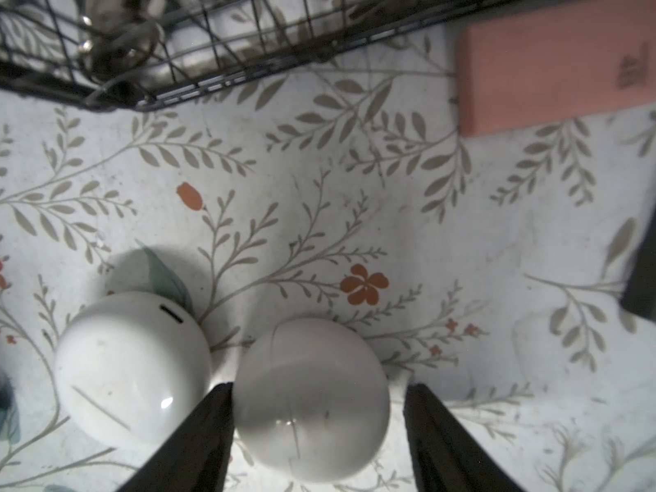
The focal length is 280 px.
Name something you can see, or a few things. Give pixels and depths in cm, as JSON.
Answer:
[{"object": "loose white case", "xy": [133, 370], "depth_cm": 8.2}, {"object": "pink chip", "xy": [559, 64], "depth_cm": 6.8}]

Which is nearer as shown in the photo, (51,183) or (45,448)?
(51,183)

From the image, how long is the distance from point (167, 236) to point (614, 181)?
0.458 feet

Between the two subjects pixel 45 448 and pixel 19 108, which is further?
pixel 45 448

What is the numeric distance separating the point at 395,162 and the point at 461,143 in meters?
0.02

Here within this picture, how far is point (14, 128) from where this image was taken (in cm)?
8.9

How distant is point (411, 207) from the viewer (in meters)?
0.09

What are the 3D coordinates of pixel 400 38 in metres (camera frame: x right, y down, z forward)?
(0.020, -0.055, 0.077)

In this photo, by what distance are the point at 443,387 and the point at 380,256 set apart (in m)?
0.05

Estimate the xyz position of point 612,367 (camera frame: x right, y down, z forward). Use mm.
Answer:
(94, 37, 93)

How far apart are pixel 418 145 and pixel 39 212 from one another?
0.427 ft

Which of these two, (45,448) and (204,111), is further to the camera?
(45,448)

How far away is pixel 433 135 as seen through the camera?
0.08 meters

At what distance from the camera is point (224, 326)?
0.325 feet

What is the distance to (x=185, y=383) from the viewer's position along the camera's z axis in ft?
0.28

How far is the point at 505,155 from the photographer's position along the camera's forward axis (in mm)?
81

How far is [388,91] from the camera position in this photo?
0.262 feet

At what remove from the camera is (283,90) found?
82 millimetres
